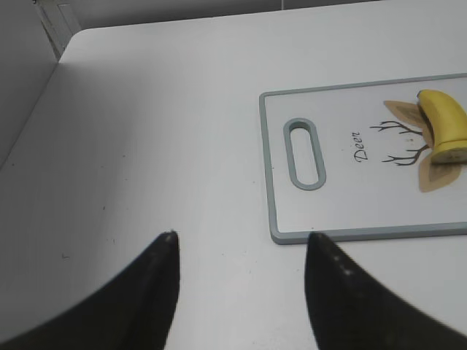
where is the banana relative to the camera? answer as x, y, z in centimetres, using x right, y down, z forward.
(23.3, -5.3, 40.0)
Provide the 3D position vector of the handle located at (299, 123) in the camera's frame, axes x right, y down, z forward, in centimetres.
(8.0, -5.1, 45.1)
